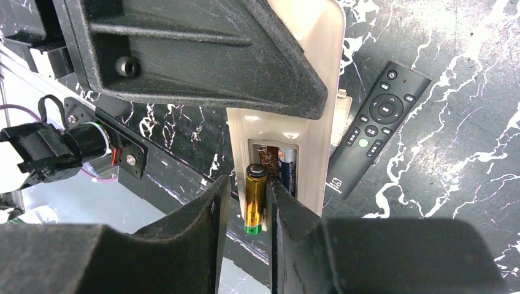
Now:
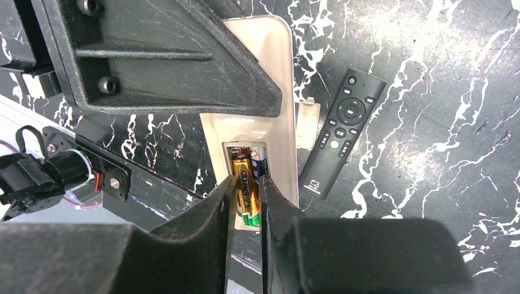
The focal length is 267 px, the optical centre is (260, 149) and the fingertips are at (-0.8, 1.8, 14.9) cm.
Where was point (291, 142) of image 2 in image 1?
[326, 147]
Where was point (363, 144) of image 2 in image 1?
[395, 146]
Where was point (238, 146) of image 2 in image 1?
[266, 144]
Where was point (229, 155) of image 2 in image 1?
[254, 153]
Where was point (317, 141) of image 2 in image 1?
[344, 137]
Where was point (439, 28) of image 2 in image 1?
[505, 21]
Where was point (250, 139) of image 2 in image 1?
[280, 139]
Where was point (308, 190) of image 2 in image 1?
[329, 187]
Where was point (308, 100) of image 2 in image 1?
[339, 93]
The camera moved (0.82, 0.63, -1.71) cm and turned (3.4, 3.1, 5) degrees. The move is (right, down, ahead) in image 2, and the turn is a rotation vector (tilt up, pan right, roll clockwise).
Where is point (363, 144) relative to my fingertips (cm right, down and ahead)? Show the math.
Same point in image 1: (395, 146)
Lens distortion: small
Without the rotation = (395, 146) rotated by (-3.4, -3.1, -5) degrees = (377, 151)
Parallax in x = 377 - 363 = 14 px
Pixels from centre = 377 - 260 = 117 px
Depth = (focal length · move right - pixels from centre · move ahead) / parallax = (267 · 0.82 - 117 · (-1.71)) / 14 = (218.94 - (-200.07)) / 14 = 419.01 / 14 = 29.9 cm
Right of the camera ≈ 11.7 cm
Down from the camera ≈ -0.5 cm
Offset = (right, down, depth) - fingertips = (11.7, -0.5, 29.9) - (-0.8, 1.8, 14.9) = (12.5, -2.3, 15.0) cm
Is that point where the fingertips would close? no
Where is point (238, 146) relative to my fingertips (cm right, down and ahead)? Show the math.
Same point in image 1: (266, 144)
Lens distortion: small
Without the rotation = (266, 144) rotated by (-3.4, -3.1, -5) degrees = (252, 160)
Parallax in x = 252 - 238 = 14 px
Pixels from centre = 252 - 260 = -8 px
Depth = (focal length · move right - pixels from centre · move ahead) / parallax = (267 · 0.82 - (-8) · (-1.71)) / 14 = (218.94 - 13.68) / 14 = 205.26 / 14 = 14.7 cm
Right of the camera = (x - centre x) · depth / focal length = (238 - 260) · 14.7 / 267 = -1.2 cm
Down from the camera = (y - centre y) · depth / focal length = (146 - 149) · 14.7 / 267 = -0.2 cm
Offset = (right, down, depth) - fingertips = (-1.2, -0.2, 14.7) - (-0.8, 1.8, 14.9) = (-0.4, -2.0, -0.2) cm
Is that point where the fingertips would close? maybe
